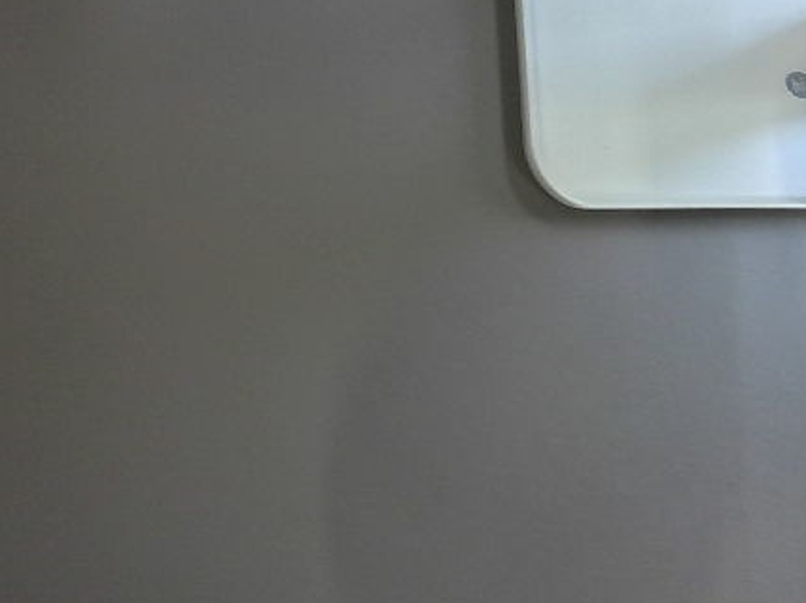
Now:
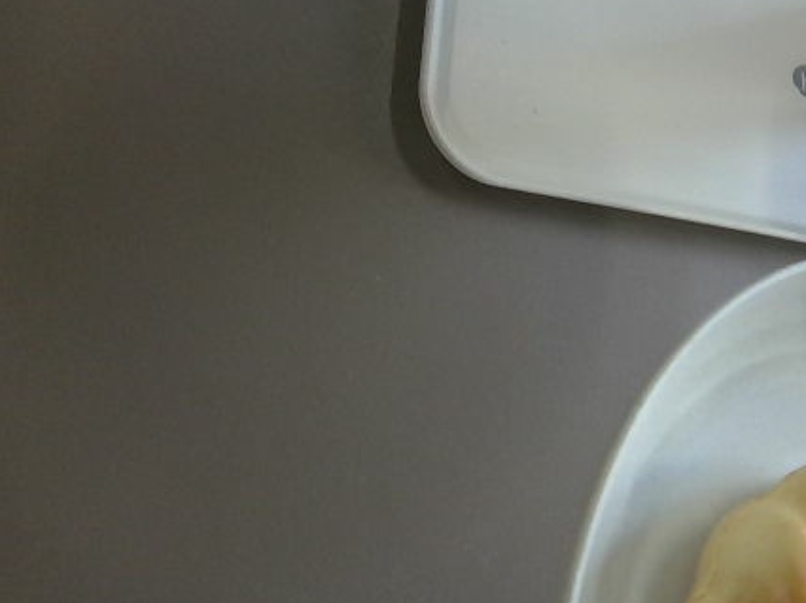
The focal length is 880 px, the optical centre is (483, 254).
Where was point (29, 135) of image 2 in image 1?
[416, 267]
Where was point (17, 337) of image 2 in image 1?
[440, 397]
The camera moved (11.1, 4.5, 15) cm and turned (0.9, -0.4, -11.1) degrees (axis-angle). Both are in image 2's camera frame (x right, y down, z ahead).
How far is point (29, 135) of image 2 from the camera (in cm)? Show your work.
In image 1: (416, 267)
Lens distortion: small
Without the rotation = (416, 267) rotated by (-0.9, 0.4, 11.1) degrees = (420, 268)
Shift in x = 420 - 29 = 391 px
Pixels from centre = 420 - 483 = -63 px
Depth = (focal length · move right - pixels from centre · move ahead) / shift = (880 · 11.1 - (-63) · 15) / 391 = (9768 - (-945)) / 391 = 10713 / 391 = 27.4 cm
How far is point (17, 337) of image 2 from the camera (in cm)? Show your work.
In image 1: (440, 397)
Lens distortion: small
Without the rotation = (440, 397) rotated by (-0.9, 0.4, 11.1) degrees = (418, 401)
Shift in x = 418 - 17 = 401 px
Pixels from centre = 418 - 483 = -65 px
Depth = (focal length · move right - pixels from centre · move ahead) / shift = (880 · 11.1 - (-65) · 15) / 401 = (9768 - (-975)) / 401 = 10743 / 401 = 26.8 cm
